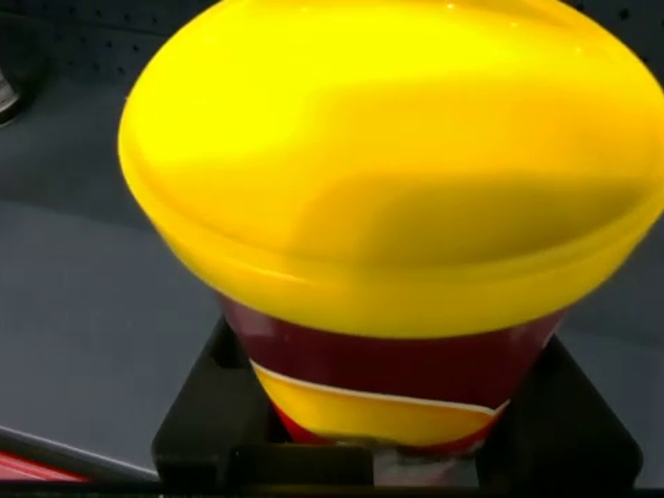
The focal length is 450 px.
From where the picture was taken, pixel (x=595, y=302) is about 282mm away.
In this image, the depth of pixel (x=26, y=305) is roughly 273mm.
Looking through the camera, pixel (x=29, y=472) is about 222mm away.
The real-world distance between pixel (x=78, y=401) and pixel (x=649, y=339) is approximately 323mm.
